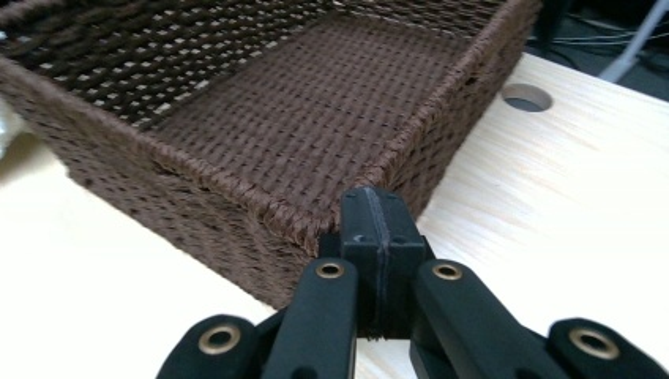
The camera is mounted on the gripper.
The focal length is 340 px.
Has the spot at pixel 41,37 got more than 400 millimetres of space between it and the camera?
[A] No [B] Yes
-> [A] No
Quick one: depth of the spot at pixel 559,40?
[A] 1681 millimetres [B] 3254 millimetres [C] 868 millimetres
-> [A] 1681 millimetres
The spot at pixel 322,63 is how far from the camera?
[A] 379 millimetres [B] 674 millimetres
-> [A] 379 millimetres
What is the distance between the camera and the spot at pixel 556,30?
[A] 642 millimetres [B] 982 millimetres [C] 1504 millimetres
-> [C] 1504 millimetres
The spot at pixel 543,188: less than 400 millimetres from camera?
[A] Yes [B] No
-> [A] Yes
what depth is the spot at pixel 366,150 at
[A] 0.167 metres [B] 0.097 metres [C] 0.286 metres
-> [C] 0.286 metres
